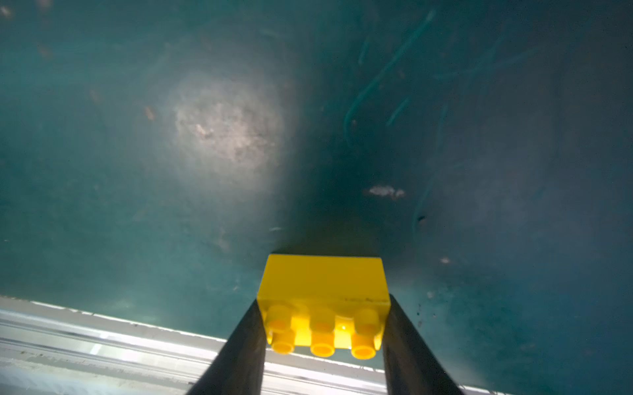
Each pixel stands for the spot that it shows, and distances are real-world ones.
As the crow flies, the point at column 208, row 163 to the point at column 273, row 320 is 2.2 in.
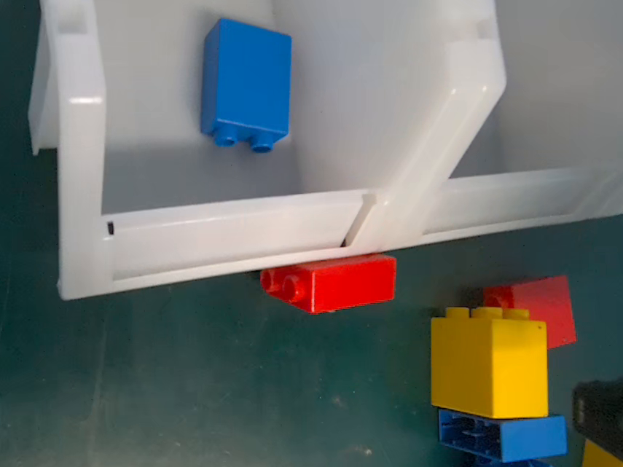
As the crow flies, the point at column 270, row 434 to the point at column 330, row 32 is 5.9 in.
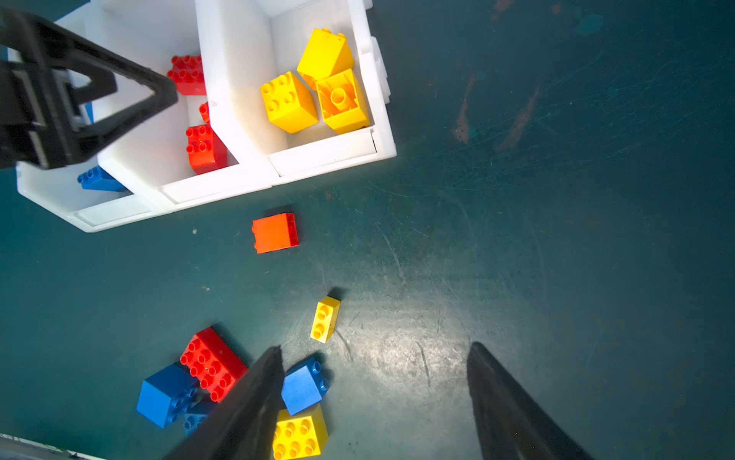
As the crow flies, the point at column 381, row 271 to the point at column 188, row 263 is 8.8 in.
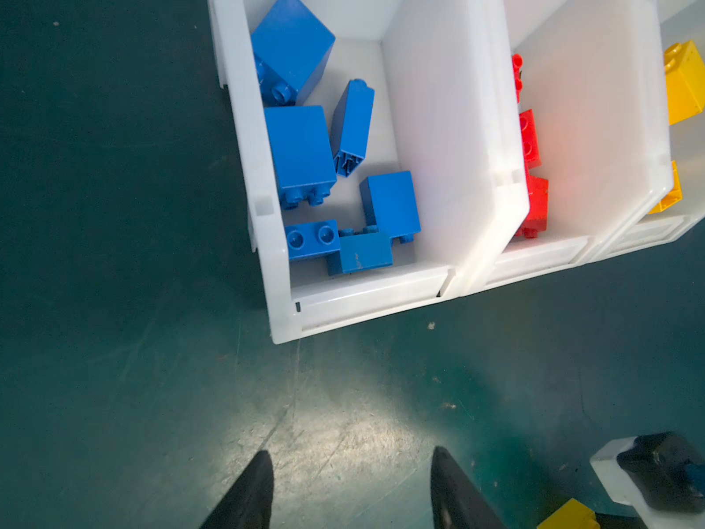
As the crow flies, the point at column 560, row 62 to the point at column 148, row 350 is 12.6 in.
